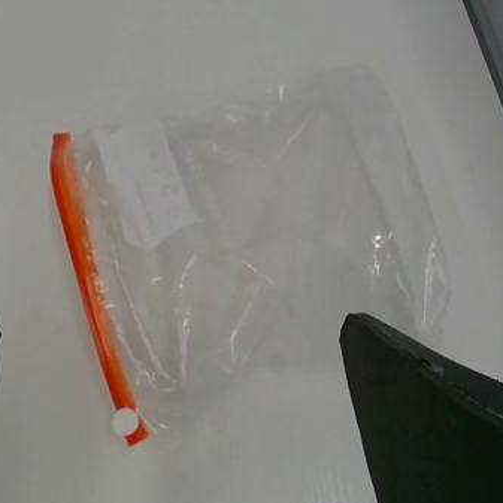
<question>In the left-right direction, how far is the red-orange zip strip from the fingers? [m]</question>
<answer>Left: 0.035 metres.</answer>
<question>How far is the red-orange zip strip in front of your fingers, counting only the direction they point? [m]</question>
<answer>0.079 metres.</answer>
